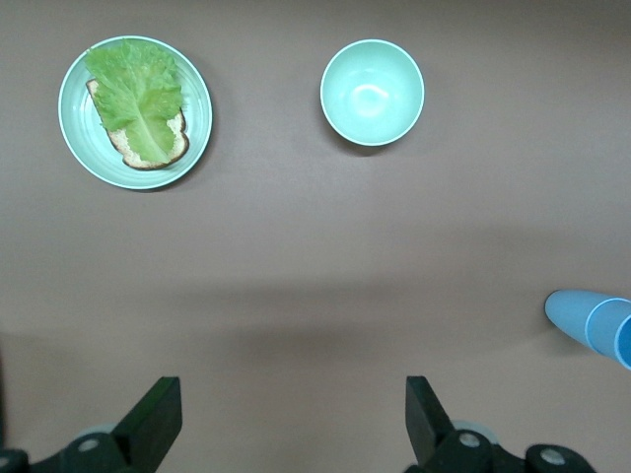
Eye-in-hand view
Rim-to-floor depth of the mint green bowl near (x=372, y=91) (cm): 4.0
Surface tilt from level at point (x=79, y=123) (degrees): 23
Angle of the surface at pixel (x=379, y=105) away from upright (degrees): 81
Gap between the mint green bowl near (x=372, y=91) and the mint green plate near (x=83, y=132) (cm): 14.5
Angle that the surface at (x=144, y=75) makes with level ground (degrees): 9
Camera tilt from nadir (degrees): 6
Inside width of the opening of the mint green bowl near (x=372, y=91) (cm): 12.3
